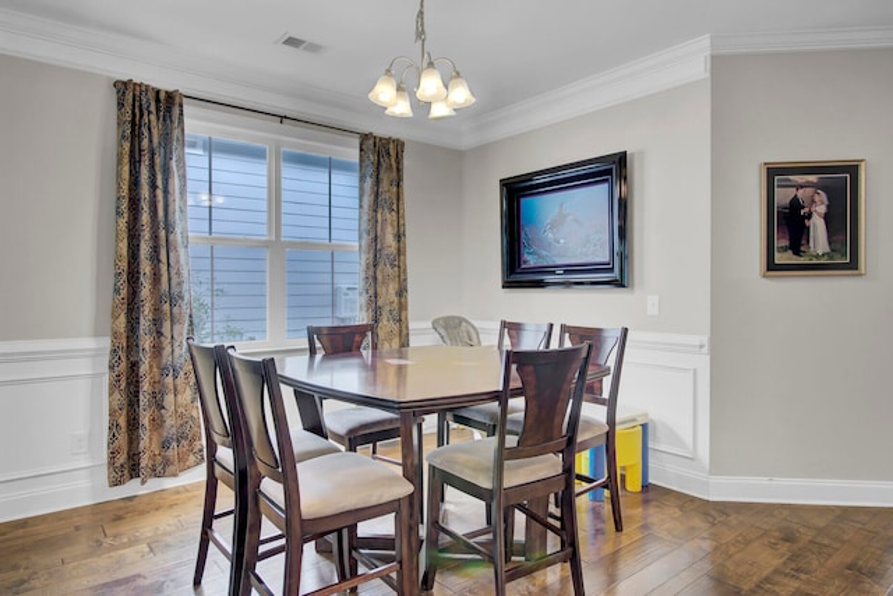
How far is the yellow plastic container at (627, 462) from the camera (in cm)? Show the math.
Opposite edges: (628, 426), (628, 491)
Physical size ≈ 38.3 cm
Size in pixels = 491 - 426 = 65 px
Focal length ≈ 550 px
Distance from the camera = focal length * physical size / size in pixels = 550 * 38.3 / 65 = 324.1 cm
